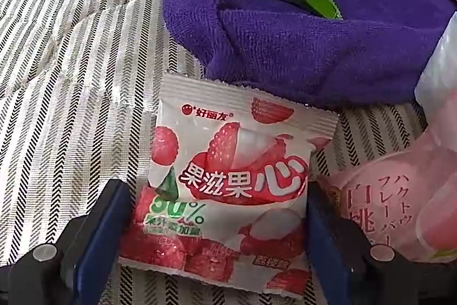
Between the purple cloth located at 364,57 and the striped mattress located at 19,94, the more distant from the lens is the striped mattress.
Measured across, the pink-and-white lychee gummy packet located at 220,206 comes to 53mm.
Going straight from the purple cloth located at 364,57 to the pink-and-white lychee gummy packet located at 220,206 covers 84mm.
